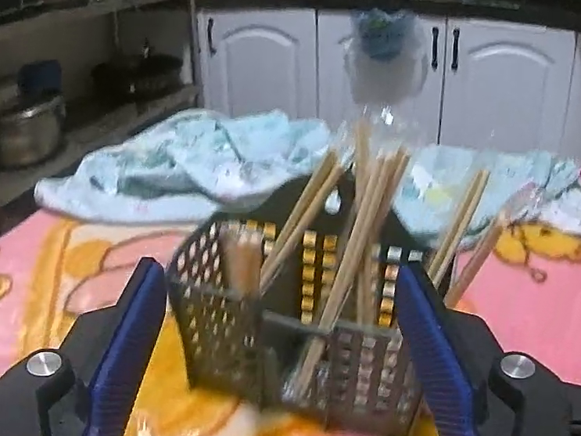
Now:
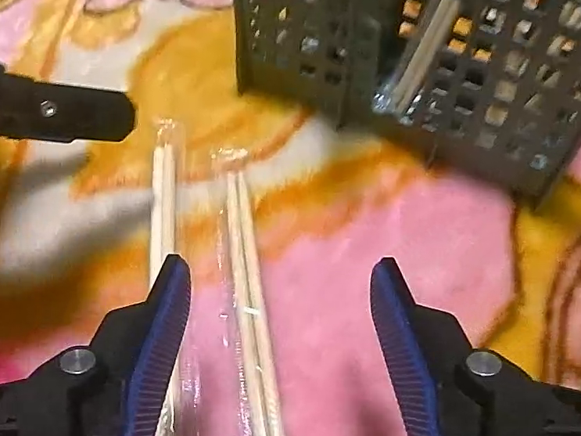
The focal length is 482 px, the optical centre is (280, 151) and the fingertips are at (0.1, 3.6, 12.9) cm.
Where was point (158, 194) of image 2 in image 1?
out of view
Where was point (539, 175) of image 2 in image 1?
[403, 423]
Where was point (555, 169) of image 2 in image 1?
[411, 418]
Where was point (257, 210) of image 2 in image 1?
out of view
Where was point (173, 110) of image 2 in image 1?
[146, 402]
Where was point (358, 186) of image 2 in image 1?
out of view
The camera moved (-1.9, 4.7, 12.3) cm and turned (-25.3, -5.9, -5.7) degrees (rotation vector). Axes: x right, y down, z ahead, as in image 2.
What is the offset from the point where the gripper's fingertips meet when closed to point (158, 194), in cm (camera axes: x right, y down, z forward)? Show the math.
Match in image 1: out of view, so can't triangulate
Estimated depth ≈ 21.5 cm
Right of the camera ≈ -5.6 cm
Down from the camera ≈ 2.0 cm
Offset = (right, down, depth) - fingertips = (-5.6, 2.0, 21.5) - (0.1, 3.6, 12.9) = (-5.7, -1.6, 8.6) cm
Would closing now pinch that exact spot? no
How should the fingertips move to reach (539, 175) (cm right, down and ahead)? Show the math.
Match in image 1: (403, 423)
Lens distortion: too large to triangulate
Estimated depth ≈ 19.8 cm
Right of the camera ≈ 11.9 cm
Down from the camera ≈ 1.1 cm
Offset = (right, down, depth) - fingertips = (11.9, 1.1, 19.8) - (0.1, 3.6, 12.9) = (11.8, -2.5, 6.9) cm
Would closing now pinch that exact spot? no
